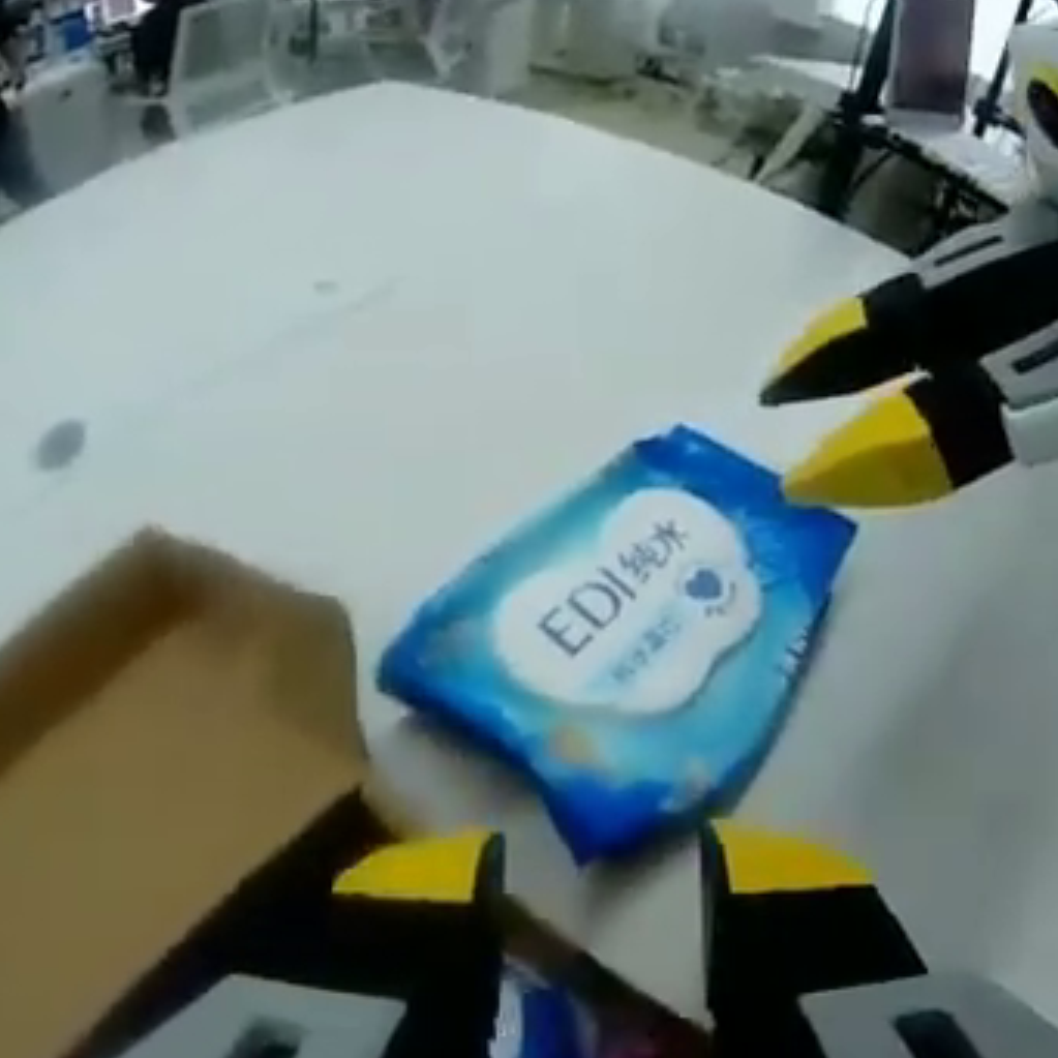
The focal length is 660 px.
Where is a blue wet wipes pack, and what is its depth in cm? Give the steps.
Location: (625, 640)
Opposite edges: (525, 525), (771, 739)
Apparent size = √((771 − 525)² + (739 − 525)²) = 326 px
True size ≈ 12.0 cm
Depth = focal length × true size ÷ apparent size = 660 × 12.0 ÷ 326 = 24.3 cm
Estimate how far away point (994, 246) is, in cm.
16.9
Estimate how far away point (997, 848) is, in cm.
22.3
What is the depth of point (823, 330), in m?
0.204
